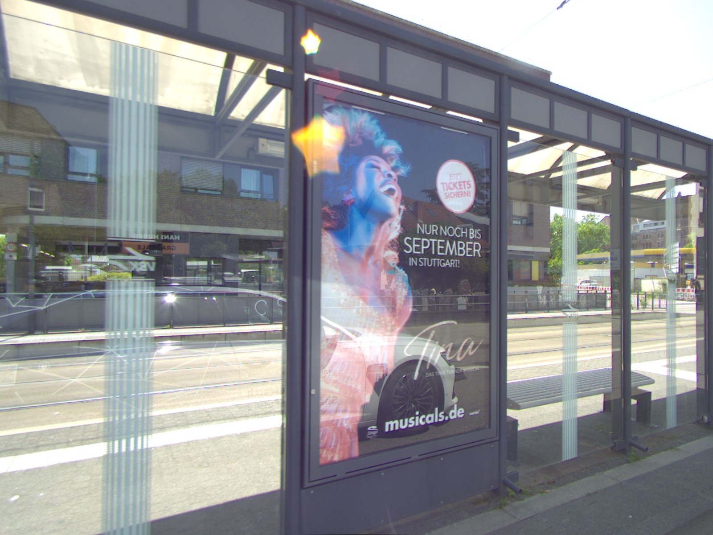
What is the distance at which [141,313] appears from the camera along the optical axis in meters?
11.8

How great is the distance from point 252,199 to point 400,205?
2168 cm

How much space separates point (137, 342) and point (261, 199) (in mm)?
14454

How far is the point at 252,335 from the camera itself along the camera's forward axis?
36.0 feet

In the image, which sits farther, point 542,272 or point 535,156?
point 542,272

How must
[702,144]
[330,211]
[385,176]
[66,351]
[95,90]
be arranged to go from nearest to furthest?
[95,90] < [330,211] < [385,176] < [702,144] < [66,351]

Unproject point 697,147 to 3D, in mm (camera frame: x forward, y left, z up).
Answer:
(4051, -3164, 1067)

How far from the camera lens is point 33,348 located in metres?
8.83

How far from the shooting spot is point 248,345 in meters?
10.4

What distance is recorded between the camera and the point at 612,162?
3.36 metres

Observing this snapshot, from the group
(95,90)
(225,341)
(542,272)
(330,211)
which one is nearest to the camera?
(95,90)

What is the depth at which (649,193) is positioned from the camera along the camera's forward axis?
6.95 m

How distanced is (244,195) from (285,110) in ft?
71.5

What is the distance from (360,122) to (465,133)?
71 centimetres

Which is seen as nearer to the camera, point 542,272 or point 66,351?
point 66,351

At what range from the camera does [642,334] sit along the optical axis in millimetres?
12697

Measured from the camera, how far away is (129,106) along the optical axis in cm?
174

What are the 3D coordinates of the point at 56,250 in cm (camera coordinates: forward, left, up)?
(3219, 2186, 121)

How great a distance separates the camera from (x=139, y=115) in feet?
5.73

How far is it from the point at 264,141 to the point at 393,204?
199cm

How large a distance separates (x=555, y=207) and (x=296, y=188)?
196 centimetres

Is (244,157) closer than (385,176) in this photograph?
No

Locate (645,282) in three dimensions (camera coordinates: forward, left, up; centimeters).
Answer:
(4923, -3267, -162)
